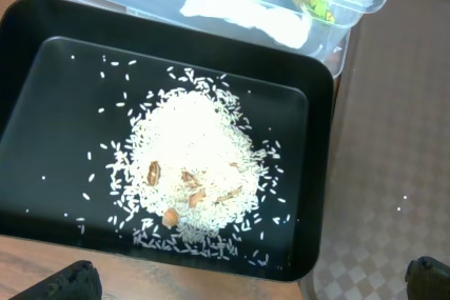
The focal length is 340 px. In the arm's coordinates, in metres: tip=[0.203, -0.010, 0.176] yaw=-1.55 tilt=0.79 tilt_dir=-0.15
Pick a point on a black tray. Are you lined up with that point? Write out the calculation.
Black tray: pixel (37, 103)
Where the gripper would land if lowered straight down: (208, 272)
Error right in the picture ≈ -0.151 m
Error up in the picture ≈ 0.133 m
Picture right, in the arm's axes = (cos(yaw), sin(yaw)) = (cos(-1.55), sin(-1.55)) = (0.021, -1.000)
Picture up, in the arm's axes = (-sin(yaw), cos(yaw)) = (1.000, 0.021)
Move = error right × picture right + error up × picture up = -0.151 × (0.021, -1.000) + 0.133 × (1.000, 0.021) = (0.130, 0.154) m
Goal = tip + move = (0.203, -0.010) + (0.130, 0.154) = (0.333, 0.144) m
Distance to move = √(0.130² + 0.154²) = 0.202 m
Lined up (within 0.02 m)? 0.202 ≥ 0.02, so no
